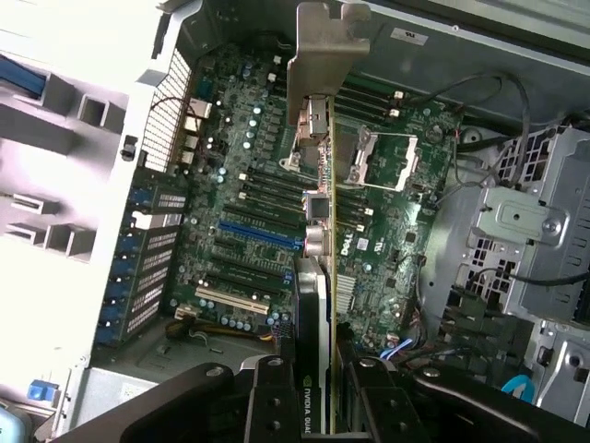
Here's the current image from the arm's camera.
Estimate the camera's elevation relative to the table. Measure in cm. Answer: 44.3 cm
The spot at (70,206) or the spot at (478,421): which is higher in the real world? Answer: The spot at (478,421)
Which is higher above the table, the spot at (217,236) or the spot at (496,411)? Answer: The spot at (496,411)
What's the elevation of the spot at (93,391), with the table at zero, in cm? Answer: 16.1 cm
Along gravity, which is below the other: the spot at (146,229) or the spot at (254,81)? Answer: The spot at (254,81)
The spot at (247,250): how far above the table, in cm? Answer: 1.6 cm
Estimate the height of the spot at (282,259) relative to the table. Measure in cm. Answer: 1.6 cm
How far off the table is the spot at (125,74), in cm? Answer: 0.0 cm
